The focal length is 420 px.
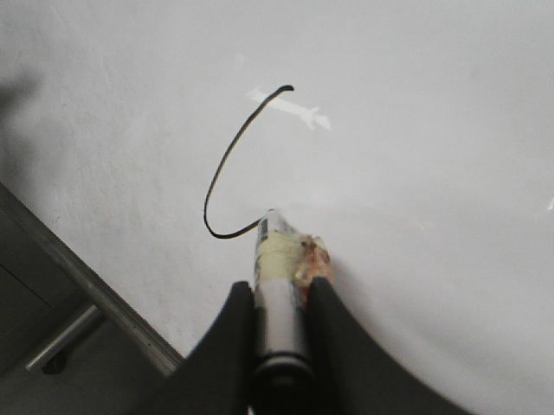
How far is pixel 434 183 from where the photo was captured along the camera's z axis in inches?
6.64

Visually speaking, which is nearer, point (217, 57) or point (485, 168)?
point (485, 168)

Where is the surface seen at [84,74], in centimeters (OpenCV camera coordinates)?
(-14.5, -9.2, 31.7)

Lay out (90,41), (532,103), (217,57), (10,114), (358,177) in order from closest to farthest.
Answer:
1. (532,103)
2. (358,177)
3. (217,57)
4. (90,41)
5. (10,114)

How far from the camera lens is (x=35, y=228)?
38.0 centimetres

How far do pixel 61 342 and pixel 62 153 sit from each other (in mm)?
1074

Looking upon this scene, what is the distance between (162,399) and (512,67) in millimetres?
151

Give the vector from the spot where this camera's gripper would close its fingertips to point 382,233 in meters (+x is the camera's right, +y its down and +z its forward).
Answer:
(0.043, -0.016, 0.067)

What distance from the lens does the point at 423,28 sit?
16.7cm

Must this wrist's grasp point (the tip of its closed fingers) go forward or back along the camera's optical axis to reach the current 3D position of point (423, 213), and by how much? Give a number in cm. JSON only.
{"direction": "forward", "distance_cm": 5.5}

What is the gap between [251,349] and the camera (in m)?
0.089

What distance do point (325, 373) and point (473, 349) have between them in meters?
0.109

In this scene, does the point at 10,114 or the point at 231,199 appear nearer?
the point at 231,199

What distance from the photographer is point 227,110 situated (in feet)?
0.768

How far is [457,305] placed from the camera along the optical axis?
0.167 metres

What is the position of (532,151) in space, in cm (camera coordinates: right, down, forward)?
(8.7, -1.6, 14.8)

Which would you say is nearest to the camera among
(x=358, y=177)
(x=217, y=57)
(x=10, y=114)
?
(x=358, y=177)

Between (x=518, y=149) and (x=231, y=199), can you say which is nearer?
(x=518, y=149)

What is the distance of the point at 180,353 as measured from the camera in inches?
10.81

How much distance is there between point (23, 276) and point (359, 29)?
4.030 ft

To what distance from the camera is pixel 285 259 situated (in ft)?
0.400

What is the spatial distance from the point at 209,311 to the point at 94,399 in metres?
1.134

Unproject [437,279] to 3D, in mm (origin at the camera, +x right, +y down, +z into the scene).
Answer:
(63, 33, 171)

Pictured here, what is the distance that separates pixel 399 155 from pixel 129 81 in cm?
19.4

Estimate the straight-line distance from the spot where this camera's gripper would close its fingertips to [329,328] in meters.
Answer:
0.033

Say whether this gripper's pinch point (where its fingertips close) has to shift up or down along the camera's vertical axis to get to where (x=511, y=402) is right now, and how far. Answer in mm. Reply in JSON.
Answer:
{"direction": "down", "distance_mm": 44}

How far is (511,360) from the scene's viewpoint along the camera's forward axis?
0.157m
